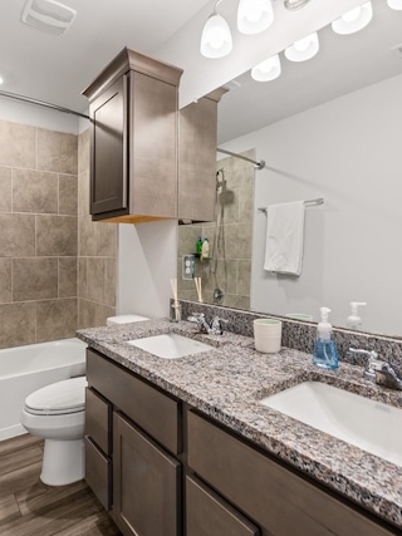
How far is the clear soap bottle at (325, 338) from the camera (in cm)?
116.8
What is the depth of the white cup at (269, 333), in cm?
132.6
